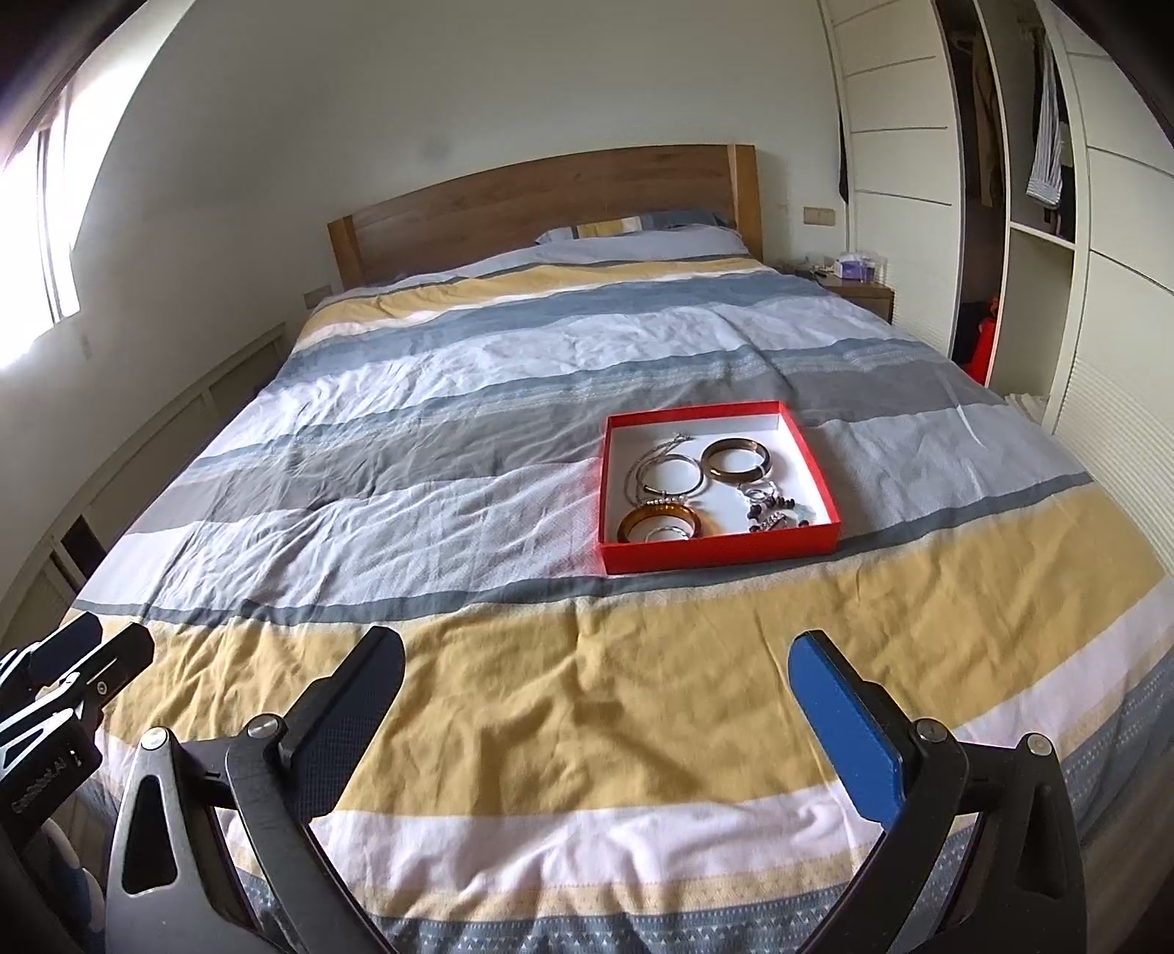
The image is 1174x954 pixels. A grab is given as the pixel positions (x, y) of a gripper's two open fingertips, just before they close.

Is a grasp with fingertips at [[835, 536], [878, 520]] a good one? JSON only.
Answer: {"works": false, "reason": "finger_hits_object"}

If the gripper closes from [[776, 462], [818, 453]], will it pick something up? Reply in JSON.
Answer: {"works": true}

